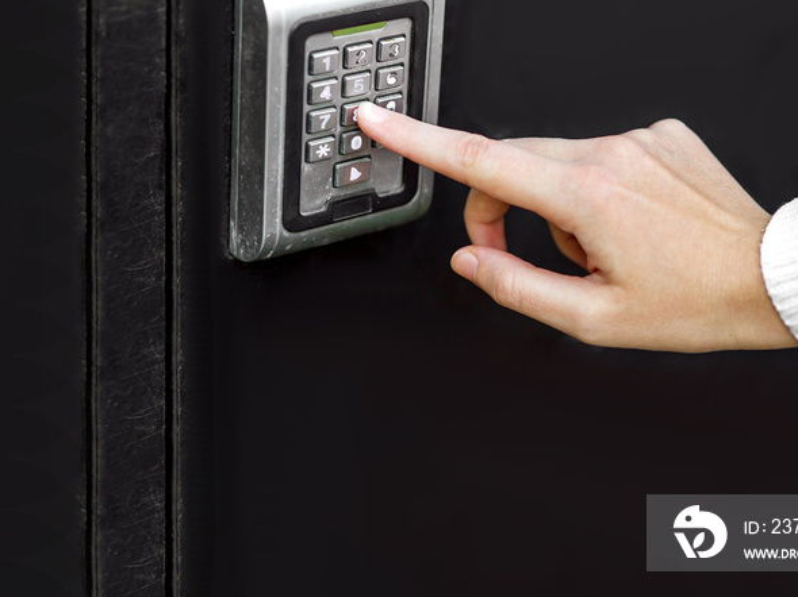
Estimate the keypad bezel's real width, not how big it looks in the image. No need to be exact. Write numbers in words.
Fifty-seven millimetres
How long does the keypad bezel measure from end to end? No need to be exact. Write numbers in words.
Eighty-nine millimetres
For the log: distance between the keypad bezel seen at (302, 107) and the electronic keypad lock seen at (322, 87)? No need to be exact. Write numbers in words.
Eleven millimetres
